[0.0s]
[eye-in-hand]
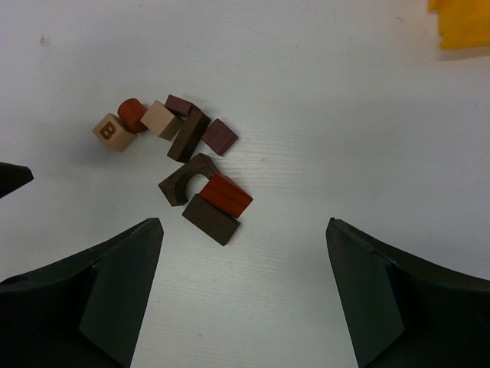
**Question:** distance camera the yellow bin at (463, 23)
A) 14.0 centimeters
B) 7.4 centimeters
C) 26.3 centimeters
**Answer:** C) 26.3 centimeters

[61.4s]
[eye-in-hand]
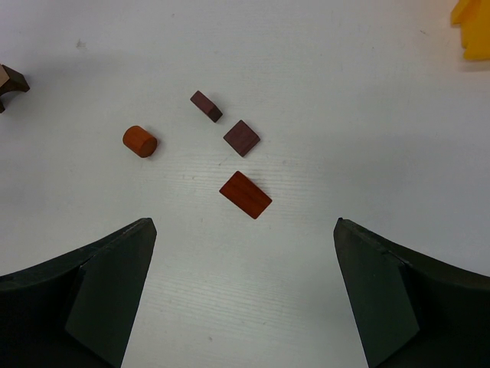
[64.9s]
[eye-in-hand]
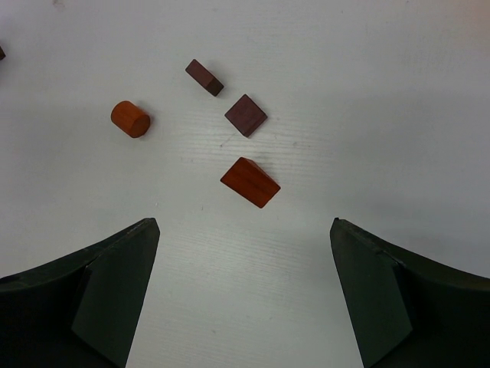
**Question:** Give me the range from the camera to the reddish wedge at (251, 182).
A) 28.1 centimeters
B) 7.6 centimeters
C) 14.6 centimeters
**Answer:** A) 28.1 centimeters

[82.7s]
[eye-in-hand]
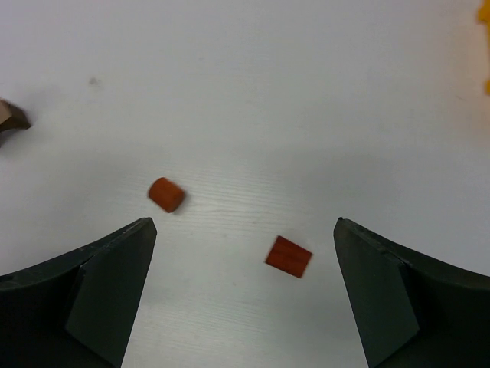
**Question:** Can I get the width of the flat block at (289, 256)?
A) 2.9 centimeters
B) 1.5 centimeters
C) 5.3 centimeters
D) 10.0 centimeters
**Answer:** A) 2.9 centimeters

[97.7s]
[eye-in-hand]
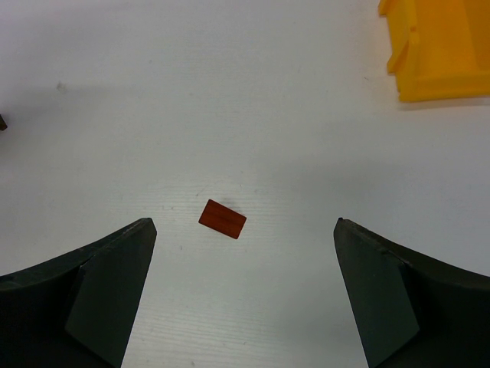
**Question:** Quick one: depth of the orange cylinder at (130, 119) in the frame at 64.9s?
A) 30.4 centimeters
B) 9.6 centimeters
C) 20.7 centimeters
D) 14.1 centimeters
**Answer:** A) 30.4 centimeters

